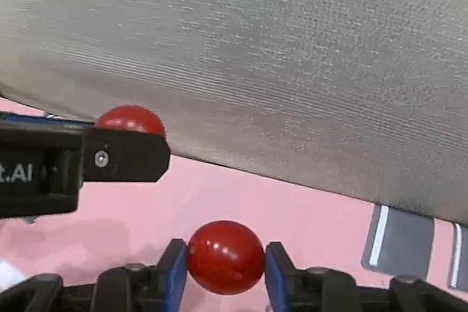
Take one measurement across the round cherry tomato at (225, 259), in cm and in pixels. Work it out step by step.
Real size ≈ 2.8 cm
Edges: (225, 220), (225, 295)
Apparent size = 295 − 220 = 75 px
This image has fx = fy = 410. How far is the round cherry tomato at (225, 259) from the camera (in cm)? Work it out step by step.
Depth = focal length × real size ÷ apparent size = 410 × 2.8 ÷ 75 = 15.3 cm
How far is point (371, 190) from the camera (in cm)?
26.0
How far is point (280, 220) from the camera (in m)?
0.263
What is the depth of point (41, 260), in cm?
26.0
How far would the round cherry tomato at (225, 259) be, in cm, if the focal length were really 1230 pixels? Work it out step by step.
Depth = focal length × real size ÷ apparent size = 1230 × 2.8 ÷ 75 = 45.9 cm
